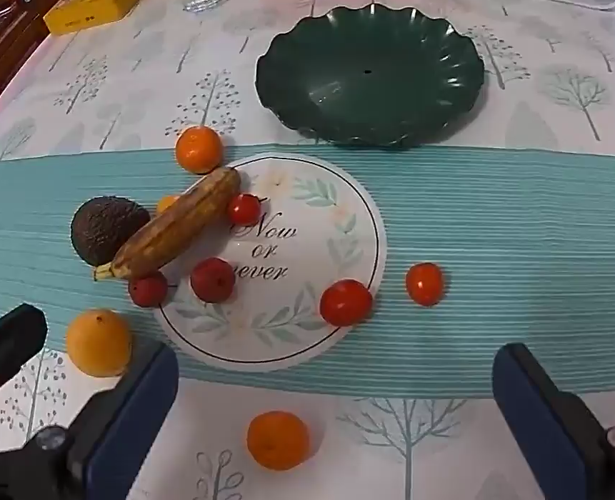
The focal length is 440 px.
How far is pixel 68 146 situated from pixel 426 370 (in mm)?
473

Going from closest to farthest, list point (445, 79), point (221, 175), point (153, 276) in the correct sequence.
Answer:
point (153, 276), point (221, 175), point (445, 79)

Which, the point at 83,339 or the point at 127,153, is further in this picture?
the point at 127,153

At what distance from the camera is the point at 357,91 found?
1.412ft

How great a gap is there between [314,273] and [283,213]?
6.6cm

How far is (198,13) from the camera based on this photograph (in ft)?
1.931

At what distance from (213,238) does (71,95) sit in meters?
0.371

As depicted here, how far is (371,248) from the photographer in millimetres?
345

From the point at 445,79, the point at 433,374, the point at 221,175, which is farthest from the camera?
the point at 445,79

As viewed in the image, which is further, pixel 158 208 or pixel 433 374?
pixel 158 208

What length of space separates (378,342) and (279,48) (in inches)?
13.81

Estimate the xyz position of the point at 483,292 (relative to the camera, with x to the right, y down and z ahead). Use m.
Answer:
(0.133, 0.033, 0.311)

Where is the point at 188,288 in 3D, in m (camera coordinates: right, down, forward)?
(-0.098, 0.033, 0.352)

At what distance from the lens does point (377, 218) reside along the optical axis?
1.175ft

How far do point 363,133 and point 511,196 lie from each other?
147mm

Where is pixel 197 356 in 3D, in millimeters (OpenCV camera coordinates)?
(-85, 82, 322)

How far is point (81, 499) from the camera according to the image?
0.216ft

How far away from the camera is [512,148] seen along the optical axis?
373 millimetres

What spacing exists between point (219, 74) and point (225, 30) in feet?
0.358

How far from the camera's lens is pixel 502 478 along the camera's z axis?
242 mm

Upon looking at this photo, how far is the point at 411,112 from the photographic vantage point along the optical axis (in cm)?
40.5

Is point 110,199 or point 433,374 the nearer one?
point 433,374

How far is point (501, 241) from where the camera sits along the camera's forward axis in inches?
12.96
